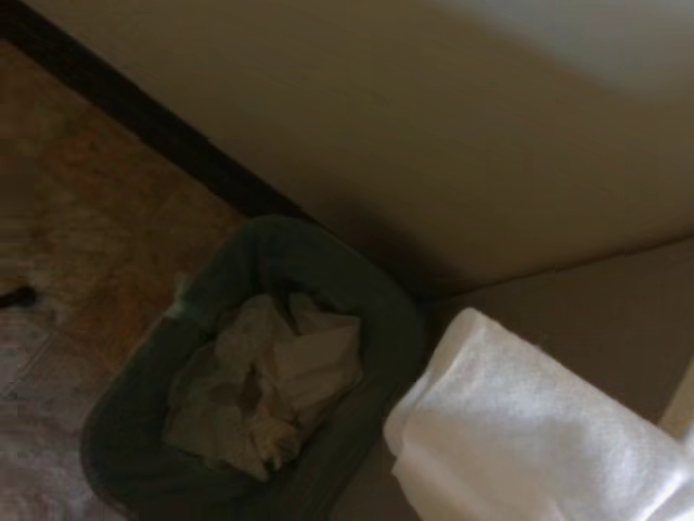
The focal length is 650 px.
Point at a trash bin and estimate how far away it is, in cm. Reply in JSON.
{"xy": [278, 255], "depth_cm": 81.6}
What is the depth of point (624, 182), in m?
0.422
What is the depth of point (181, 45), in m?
0.741
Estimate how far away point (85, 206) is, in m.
1.122
